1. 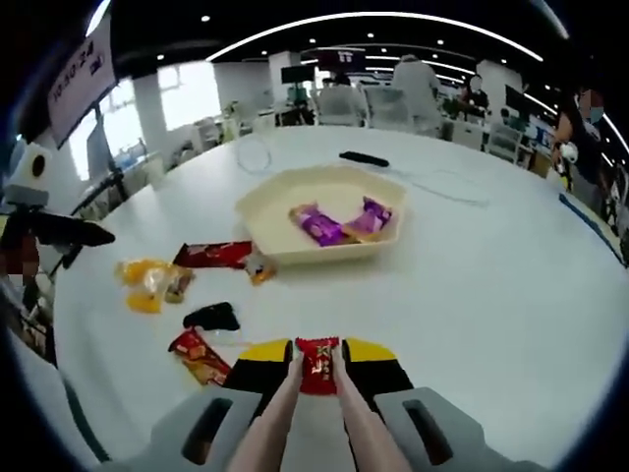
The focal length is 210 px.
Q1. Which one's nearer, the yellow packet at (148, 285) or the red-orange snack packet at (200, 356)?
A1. the red-orange snack packet

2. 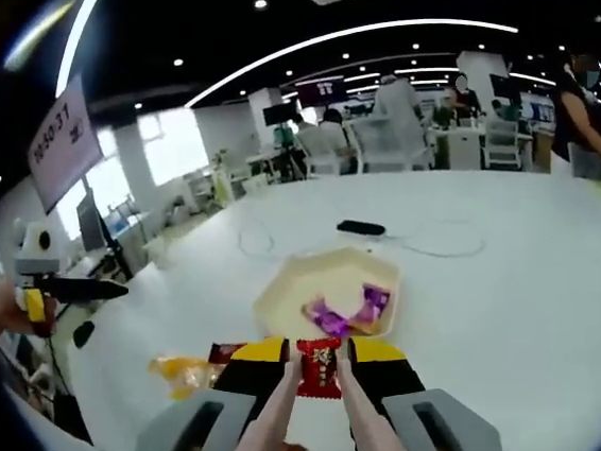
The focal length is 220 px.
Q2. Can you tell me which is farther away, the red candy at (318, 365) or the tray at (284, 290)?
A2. the tray

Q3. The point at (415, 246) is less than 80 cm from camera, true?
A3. yes

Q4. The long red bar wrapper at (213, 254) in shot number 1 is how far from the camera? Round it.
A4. 21 cm

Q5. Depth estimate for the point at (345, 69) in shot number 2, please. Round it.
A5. 465 cm

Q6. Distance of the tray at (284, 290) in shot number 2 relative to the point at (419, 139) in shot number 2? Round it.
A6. 179 cm

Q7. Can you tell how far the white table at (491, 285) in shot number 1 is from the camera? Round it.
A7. 16 cm

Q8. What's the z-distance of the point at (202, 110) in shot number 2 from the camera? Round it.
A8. 474 cm

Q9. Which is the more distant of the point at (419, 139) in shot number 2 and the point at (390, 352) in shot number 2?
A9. the point at (419, 139) in shot number 2

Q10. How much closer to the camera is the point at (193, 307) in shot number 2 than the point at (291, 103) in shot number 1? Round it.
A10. 295 cm

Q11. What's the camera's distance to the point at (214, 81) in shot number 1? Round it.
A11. 342 cm

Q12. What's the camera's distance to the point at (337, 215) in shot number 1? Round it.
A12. 25 cm

